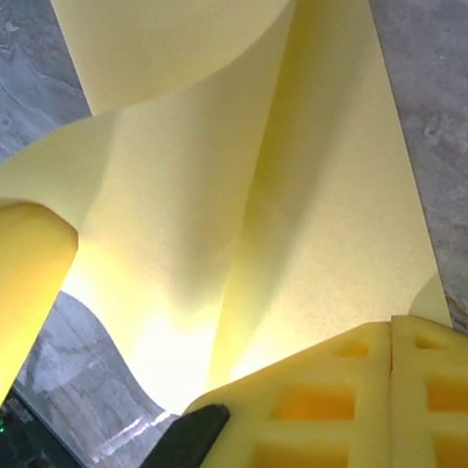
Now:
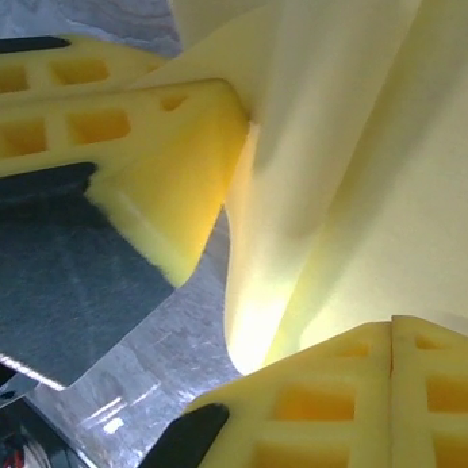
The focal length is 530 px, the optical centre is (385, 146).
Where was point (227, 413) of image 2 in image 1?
on the gripper
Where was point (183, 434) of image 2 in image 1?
on the gripper
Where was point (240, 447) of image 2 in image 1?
on the gripper
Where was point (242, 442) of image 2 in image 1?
on the gripper
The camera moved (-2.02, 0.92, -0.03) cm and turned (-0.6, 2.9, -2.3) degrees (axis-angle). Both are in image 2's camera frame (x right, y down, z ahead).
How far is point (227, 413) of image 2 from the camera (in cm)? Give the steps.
In image 1: it moves with the camera, so can't triangulate
Depth by eye ≈ 6.2 cm
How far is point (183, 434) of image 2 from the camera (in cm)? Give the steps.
In image 1: it moves with the camera, so can't triangulate
Depth by eye ≈ 5.8 cm
